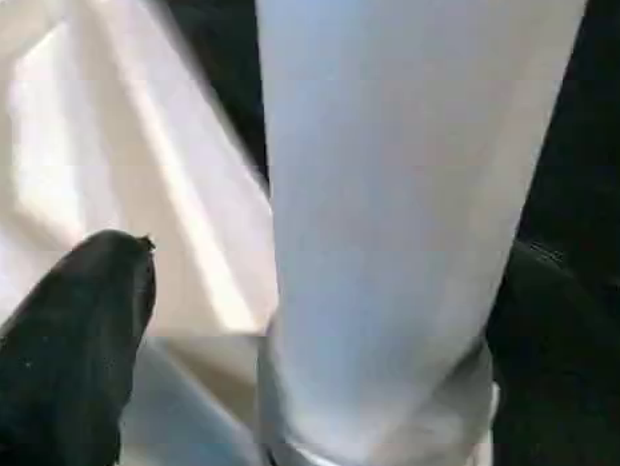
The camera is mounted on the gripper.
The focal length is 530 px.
Along the camera's viewing axis, the spot at (79, 298) is 7 cm out.
The spot at (576, 167) is at a depth of 23 cm.
The depth of the spot at (44, 373) is 6 cm.
The distance between the camera and the spot at (566, 374) comes out to 7 cm.
Straight-line distance, the spot at (79, 298) to the spot at (566, 374): 7 cm.
